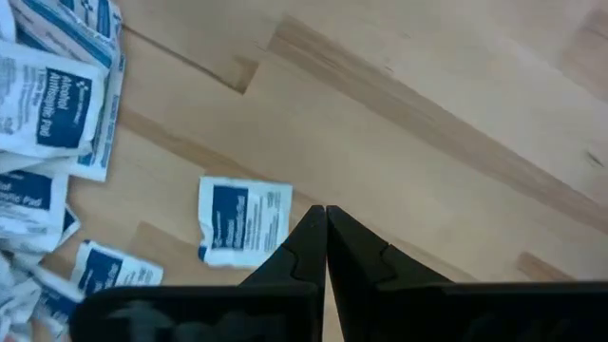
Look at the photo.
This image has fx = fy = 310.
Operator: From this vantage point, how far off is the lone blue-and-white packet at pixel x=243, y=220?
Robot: 17.2 centimeters
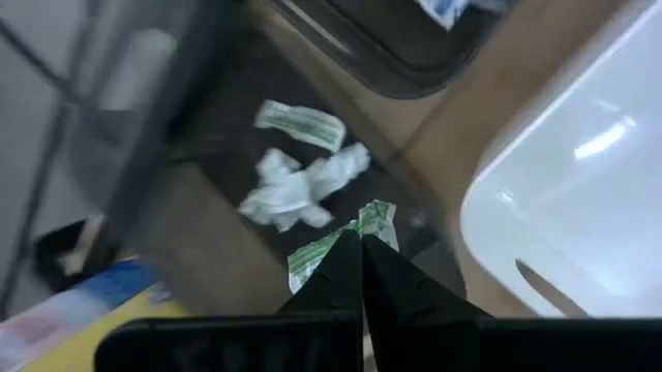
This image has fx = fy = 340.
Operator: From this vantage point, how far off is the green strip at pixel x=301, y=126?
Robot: 21.8 centimeters
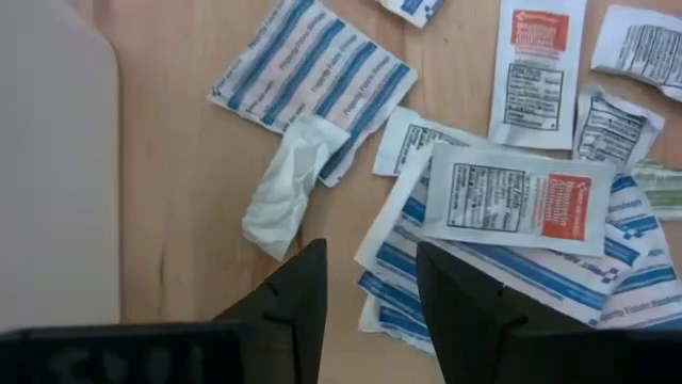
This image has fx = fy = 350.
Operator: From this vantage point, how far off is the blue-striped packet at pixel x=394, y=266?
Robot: 12.8 centimeters
